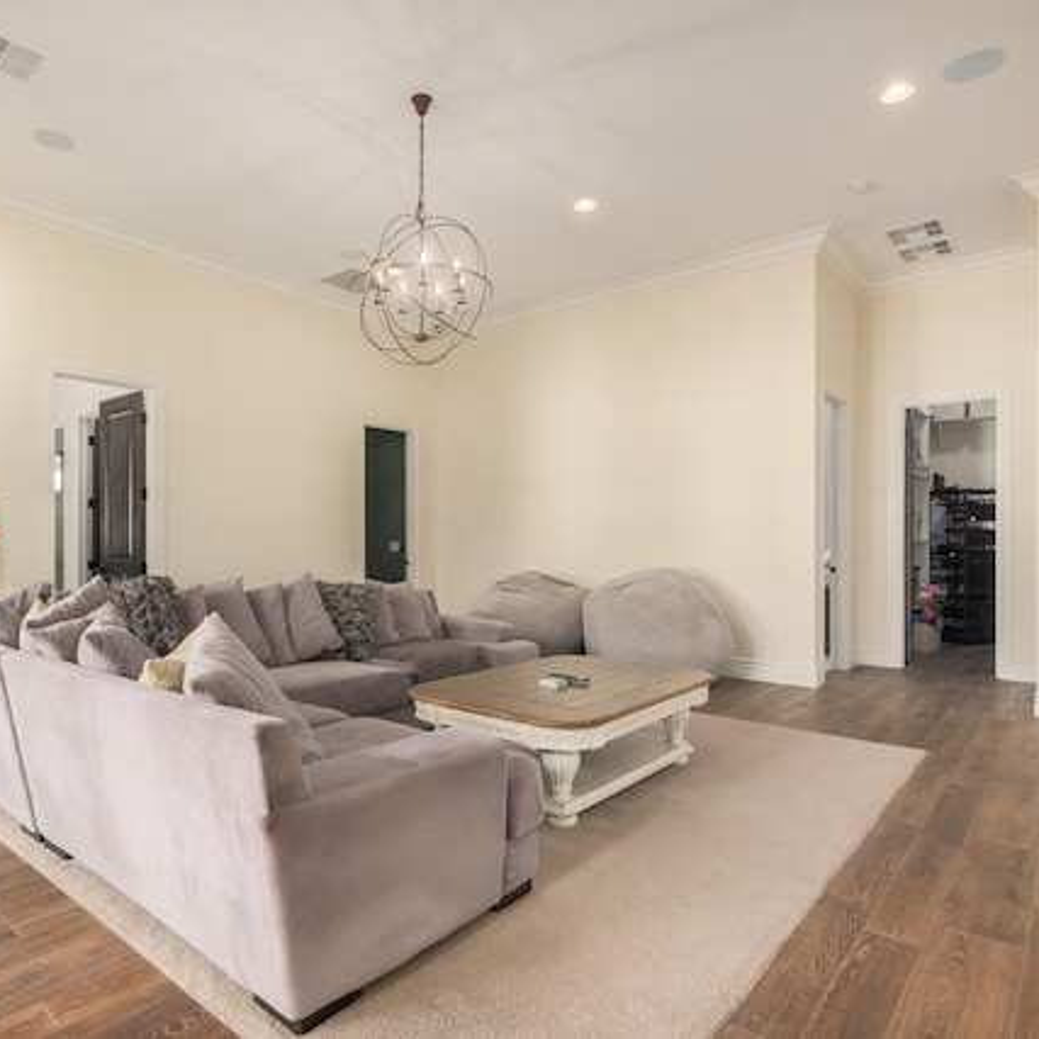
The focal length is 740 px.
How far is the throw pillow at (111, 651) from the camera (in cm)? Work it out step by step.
Edges: (79, 638), (154, 656)
Actual size ≈ 25.7 cm
Size in pixels = √((154 − 79)² + (656 − 638)²) = 77 px
Distance from the camera = focal length × actual size ÷ size in pixels = 740 × 25.7 ÷ 77 = 247.0 cm
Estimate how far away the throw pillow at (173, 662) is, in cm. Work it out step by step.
Edges: (210, 614), (175, 692)
Actual size ≈ 25.0 cm
Size in pixels = √((210 − 175)² + (692 − 614)²) = 85 px
Distance from the camera = focal length × actual size ÷ size in pixels = 740 × 25.0 ÷ 85 = 217.6 cm
